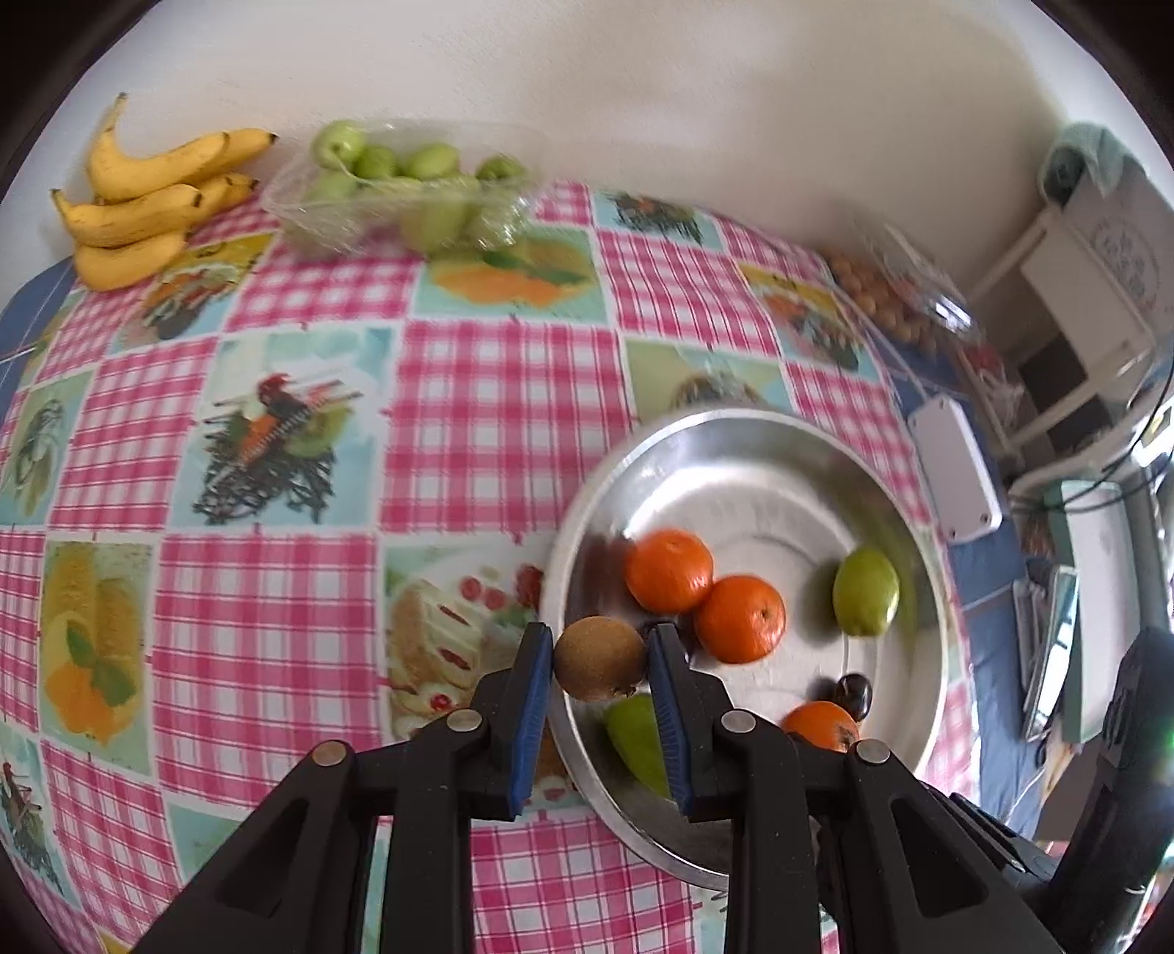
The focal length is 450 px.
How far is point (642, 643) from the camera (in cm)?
12.0
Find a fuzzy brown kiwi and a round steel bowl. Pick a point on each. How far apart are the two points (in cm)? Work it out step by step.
Fuzzy brown kiwi: at (600, 659), depth ≈ 11.3 cm
Round steel bowl: at (764, 434), depth ≈ 22.3 cm
Difference across the image ≈ 11.9 cm
Depth difference = 22.3 − 11.3 = 11.0 cm
Total distance = √(difference across the image² + depth difference²) = √(11.9² + 11.0²) = 16.2 cm
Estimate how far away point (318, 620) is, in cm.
15.8
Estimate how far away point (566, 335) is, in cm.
24.1
